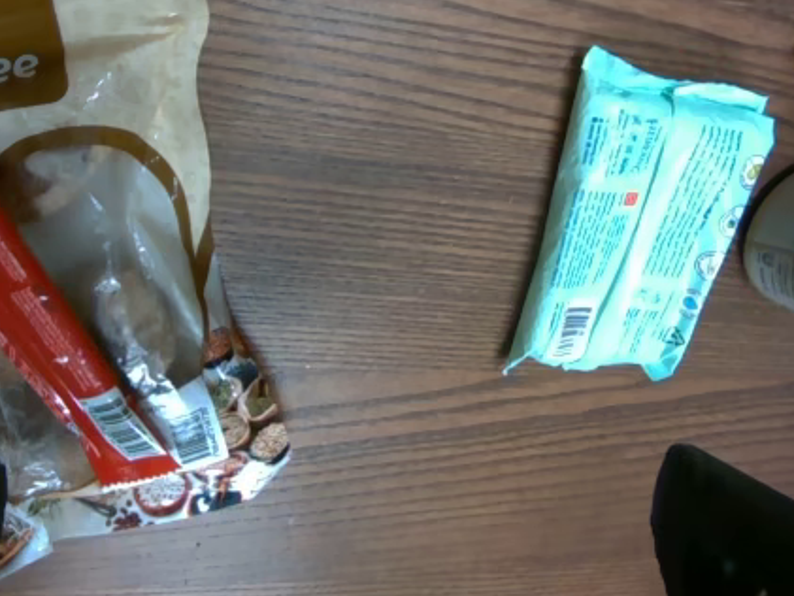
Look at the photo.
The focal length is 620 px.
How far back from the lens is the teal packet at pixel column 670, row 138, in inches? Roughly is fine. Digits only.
9
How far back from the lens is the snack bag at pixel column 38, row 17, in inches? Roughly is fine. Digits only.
7
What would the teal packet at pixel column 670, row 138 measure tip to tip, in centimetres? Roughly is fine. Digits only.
11
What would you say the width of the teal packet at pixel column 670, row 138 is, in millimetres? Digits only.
71
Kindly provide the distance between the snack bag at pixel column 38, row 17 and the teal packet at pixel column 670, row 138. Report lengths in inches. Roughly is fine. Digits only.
8
